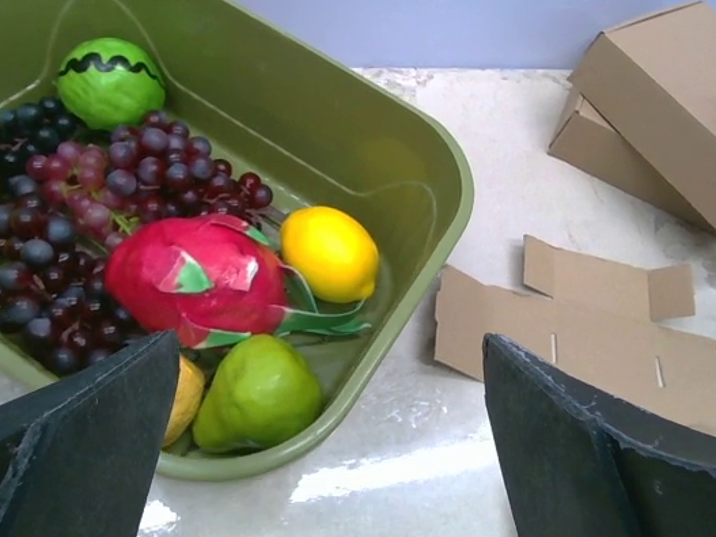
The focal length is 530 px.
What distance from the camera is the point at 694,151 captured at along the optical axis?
502mm

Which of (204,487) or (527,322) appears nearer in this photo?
(204,487)

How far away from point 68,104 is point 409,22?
1.199 feet

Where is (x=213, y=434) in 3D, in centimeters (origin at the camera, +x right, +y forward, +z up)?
(-9.1, 33.6, -10.5)

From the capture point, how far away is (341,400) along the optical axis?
25.1cm

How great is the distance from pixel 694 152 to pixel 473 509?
39.0cm

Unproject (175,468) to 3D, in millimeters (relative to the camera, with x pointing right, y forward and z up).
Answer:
(-77, 224, -84)

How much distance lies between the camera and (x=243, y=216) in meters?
0.42

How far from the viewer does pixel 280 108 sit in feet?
1.39

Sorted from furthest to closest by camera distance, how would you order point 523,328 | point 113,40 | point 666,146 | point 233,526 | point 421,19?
point 421,19
point 666,146
point 523,328
point 113,40
point 233,526

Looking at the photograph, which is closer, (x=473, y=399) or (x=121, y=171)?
(x=121, y=171)

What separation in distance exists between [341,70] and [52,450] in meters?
0.33

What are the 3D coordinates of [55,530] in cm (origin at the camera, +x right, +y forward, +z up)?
(-4.9, 8.7, -4.3)

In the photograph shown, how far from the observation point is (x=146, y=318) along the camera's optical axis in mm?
342

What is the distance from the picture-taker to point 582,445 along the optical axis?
0.08 metres

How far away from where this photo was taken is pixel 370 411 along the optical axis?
424 mm

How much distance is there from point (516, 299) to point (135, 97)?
37.9 cm

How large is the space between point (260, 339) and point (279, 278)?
47 millimetres

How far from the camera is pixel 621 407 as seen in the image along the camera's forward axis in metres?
0.09

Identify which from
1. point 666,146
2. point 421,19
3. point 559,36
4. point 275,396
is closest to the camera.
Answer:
point 275,396

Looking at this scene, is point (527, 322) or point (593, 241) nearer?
point (527, 322)

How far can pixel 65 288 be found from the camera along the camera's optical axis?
1.174 ft

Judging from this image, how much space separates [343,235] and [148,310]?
0.15 metres
